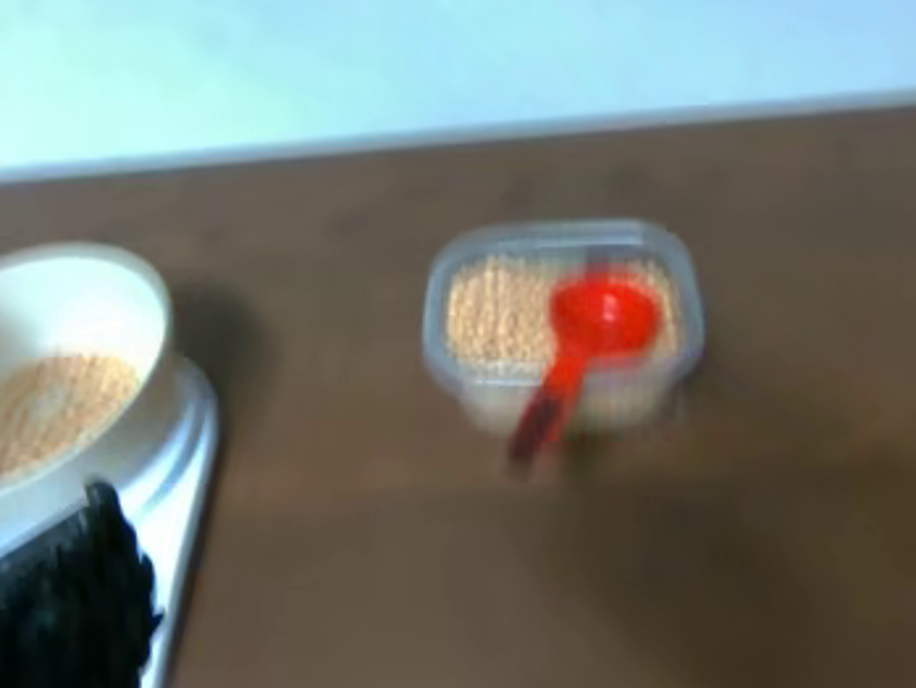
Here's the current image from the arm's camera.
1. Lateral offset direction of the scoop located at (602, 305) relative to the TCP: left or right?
Confirmed: right.
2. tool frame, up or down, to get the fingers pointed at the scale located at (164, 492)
To aim directly at the scale located at (164, 492), the end effector must shift, in its own frame, down.
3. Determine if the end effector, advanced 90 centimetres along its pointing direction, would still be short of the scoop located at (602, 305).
nope
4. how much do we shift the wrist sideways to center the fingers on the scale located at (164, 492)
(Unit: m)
That's 0.21 metres to the left.
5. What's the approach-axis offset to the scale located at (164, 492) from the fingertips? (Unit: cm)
That'd be 30 centimetres.
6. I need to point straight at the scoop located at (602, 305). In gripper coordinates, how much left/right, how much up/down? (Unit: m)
It's 0.04 metres to the right and 0.17 metres down in the gripper's frame.
